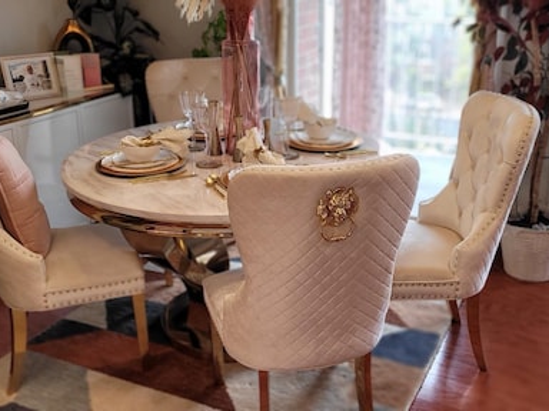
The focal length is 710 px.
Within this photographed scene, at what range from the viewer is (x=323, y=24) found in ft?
12.7

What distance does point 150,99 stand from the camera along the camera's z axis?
340cm

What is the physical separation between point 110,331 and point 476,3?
2.12 meters

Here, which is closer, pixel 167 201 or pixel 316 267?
pixel 316 267

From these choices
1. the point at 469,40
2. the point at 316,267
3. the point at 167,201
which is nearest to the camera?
the point at 316,267

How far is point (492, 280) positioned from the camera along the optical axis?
129 inches

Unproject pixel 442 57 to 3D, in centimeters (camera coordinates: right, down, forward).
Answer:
(96, -84, 399)

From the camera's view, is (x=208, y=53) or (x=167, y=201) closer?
(x=167, y=201)

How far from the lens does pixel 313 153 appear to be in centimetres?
260

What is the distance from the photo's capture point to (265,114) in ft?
8.97

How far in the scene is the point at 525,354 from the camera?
2638mm

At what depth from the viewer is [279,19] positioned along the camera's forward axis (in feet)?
12.3

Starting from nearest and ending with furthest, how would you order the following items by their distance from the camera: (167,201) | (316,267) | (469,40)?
(316,267)
(167,201)
(469,40)

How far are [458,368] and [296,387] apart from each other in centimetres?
60

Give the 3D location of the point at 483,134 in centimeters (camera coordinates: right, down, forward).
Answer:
(72, -24, 240)

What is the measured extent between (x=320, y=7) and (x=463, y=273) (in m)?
2.08

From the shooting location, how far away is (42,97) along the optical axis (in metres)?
3.51

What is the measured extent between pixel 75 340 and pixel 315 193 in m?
1.56

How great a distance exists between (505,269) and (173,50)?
219 cm

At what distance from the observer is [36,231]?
2.27m

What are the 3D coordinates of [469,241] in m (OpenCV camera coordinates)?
(0.63, 0.12, 2.24)

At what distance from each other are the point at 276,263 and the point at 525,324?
1.56 m
